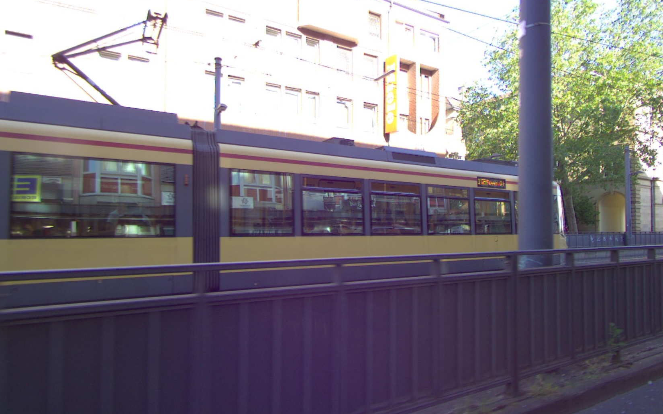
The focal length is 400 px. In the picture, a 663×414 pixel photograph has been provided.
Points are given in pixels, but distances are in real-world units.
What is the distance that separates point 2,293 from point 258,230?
4.06 meters

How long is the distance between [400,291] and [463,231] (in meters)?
2.85

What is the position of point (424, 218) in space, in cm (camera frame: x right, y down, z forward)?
(235, 29, 1004)

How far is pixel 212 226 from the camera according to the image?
290 inches

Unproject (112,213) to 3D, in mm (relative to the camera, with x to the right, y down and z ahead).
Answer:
(-3641, 104, 6509)

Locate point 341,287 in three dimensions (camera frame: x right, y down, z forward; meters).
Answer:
(0.23, 1.87, 9.47)

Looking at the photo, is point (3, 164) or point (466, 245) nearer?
point (3, 164)

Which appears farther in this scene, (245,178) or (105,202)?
(245,178)

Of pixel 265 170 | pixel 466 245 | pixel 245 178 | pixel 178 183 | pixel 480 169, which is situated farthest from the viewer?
pixel 480 169

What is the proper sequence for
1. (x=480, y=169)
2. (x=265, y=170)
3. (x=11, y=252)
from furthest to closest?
1. (x=480, y=169)
2. (x=265, y=170)
3. (x=11, y=252)

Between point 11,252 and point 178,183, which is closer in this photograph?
point 11,252

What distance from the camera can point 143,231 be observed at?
6.73m

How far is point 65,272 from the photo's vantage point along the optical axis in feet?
19.9

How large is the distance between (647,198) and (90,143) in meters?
50.1

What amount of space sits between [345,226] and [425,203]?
2.35 m

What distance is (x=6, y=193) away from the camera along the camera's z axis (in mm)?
5783

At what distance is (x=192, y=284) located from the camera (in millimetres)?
7094

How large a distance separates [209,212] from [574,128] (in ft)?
126

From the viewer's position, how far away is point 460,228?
1083 centimetres

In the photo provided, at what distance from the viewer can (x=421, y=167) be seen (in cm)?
1016

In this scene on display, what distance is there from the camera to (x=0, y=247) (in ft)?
18.6

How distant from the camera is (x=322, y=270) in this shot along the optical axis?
27.9 feet

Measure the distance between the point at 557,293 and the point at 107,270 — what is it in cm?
632
